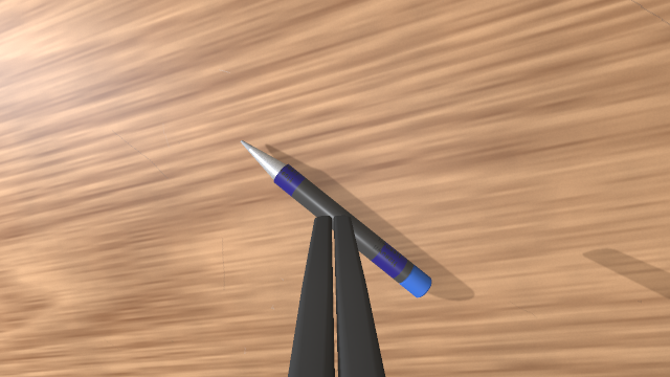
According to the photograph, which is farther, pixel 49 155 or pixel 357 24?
pixel 49 155

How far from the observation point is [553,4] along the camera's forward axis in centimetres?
14.5

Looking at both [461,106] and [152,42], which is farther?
[152,42]

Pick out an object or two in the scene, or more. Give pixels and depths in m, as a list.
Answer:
- marker (331,207): 0.169 m

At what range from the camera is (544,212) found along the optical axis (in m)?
0.160

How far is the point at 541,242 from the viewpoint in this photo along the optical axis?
0.163 meters

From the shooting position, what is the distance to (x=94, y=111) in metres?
0.204

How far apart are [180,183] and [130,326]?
0.128 meters

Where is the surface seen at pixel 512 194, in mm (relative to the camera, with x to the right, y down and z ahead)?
(100, 3, 162)

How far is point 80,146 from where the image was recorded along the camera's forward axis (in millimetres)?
211

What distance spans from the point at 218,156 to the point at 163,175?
4.5 cm

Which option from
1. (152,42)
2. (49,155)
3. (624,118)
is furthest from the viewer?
(49,155)

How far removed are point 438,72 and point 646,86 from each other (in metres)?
0.100

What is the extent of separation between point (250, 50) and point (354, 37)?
0.210 feet

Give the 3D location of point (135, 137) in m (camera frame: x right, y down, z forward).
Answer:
(-0.139, -0.035, 0.202)

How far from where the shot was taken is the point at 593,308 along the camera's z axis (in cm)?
16.3

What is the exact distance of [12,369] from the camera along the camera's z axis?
0.860ft

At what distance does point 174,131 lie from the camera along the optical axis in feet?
0.640
